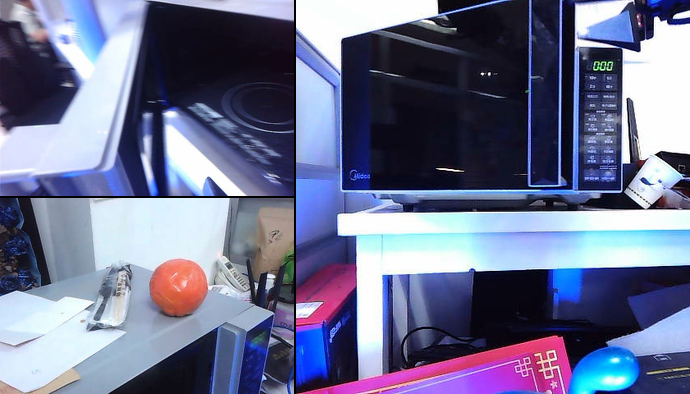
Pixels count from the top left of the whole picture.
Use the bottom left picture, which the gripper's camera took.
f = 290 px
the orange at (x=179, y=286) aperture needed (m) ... 0.073
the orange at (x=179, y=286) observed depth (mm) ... 352
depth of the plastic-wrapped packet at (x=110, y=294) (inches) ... 16.9
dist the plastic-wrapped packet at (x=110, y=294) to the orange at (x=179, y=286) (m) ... 0.120
